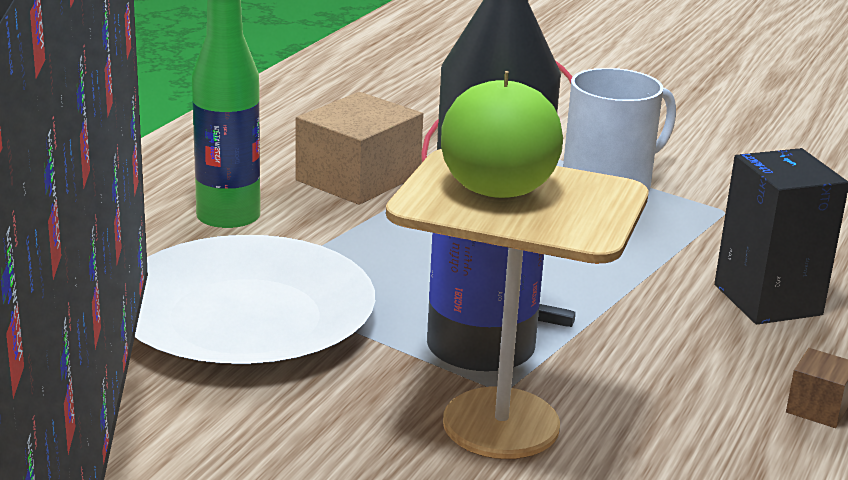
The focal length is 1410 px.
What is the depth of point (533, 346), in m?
1.124
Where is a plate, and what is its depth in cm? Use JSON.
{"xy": [251, 299], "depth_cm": 117.7}
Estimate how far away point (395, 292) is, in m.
1.207
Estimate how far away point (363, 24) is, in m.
1.840
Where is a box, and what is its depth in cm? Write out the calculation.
Position in the image: (358, 147)
Opposite edges: (295, 148), (421, 148)
Span in pixels = 421 − 295 = 126 px
True span ≈ 12.5 cm
Depth = focal length × true span ÷ span in pixels = 1410 × 12.5 ÷ 126 = 139.9 cm
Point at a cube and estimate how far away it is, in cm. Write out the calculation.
Position in the image: (819, 388)
Opposite edges: (811, 420), (831, 354)
Span in pixels = √((831 − 811)² + (420 − 354)²) = 69 px
True span ≈ 5.3 cm
Depth = focal length × true span ÷ span in pixels = 1410 × 5.3 ÷ 69 = 108.3 cm
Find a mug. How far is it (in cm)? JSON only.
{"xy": [616, 123], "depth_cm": 135.1}
